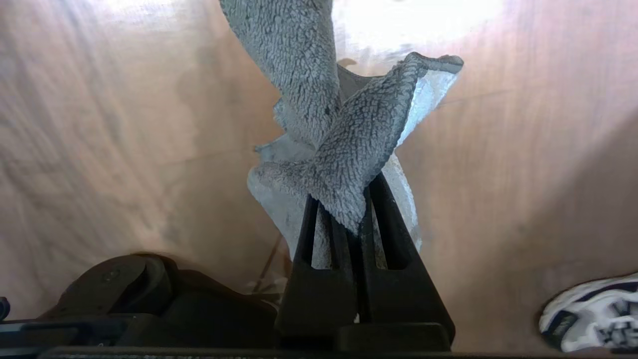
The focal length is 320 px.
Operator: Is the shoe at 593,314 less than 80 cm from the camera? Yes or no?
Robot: yes
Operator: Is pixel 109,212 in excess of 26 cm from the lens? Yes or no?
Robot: yes
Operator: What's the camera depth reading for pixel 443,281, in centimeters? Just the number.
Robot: 55.9
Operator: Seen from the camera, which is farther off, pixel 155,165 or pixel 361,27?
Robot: pixel 155,165
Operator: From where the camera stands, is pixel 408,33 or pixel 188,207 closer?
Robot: pixel 408,33
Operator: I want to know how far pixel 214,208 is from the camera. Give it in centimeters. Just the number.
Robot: 50.5
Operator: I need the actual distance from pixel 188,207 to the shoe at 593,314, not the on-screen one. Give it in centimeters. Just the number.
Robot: 72.7
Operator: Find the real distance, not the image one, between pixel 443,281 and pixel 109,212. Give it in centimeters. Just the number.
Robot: 56.3
